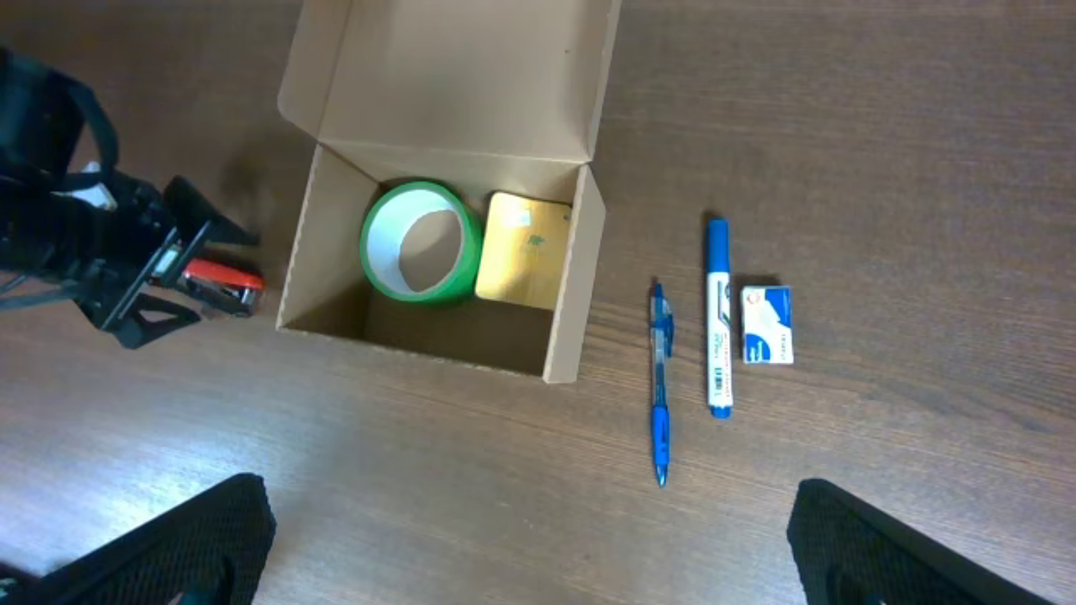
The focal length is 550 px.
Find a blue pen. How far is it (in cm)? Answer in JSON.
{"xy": [663, 328], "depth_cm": 39.7}
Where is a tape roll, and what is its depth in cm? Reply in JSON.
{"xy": [416, 200], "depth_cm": 42.6}
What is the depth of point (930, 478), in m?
0.352
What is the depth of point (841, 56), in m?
0.395
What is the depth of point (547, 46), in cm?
34.2
